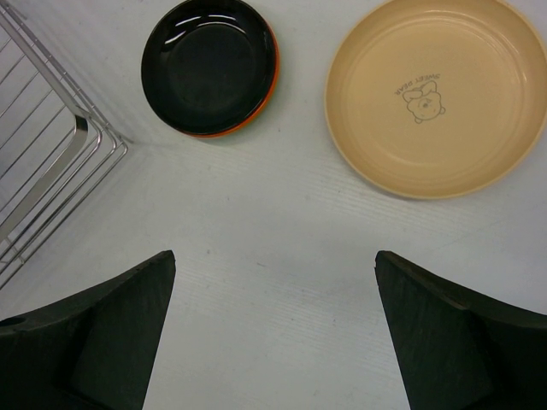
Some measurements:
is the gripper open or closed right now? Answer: the gripper is open.
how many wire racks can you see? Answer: there's one wire rack.
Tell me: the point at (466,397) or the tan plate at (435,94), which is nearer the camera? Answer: The point at (466,397).
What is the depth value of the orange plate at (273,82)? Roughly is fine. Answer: 13 inches.
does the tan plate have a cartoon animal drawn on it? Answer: yes, there's a little cartoon animal on it.
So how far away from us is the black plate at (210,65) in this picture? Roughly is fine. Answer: 14 inches.
